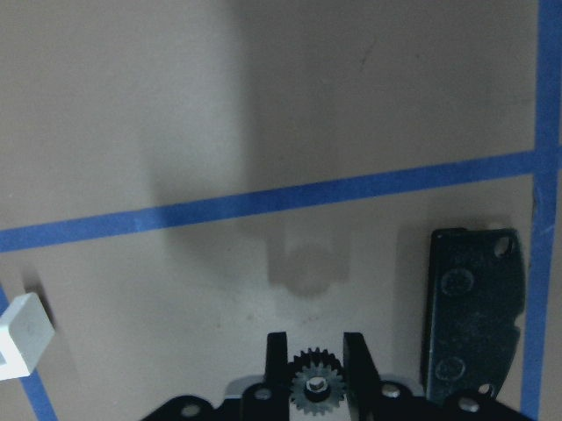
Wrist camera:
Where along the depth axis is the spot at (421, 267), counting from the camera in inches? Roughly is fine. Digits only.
7
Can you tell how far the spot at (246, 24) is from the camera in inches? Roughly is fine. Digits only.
6
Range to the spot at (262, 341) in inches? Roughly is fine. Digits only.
8
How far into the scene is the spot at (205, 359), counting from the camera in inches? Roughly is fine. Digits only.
8
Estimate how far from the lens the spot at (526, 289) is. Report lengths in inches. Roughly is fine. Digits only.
7
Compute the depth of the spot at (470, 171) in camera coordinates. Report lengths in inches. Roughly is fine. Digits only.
7
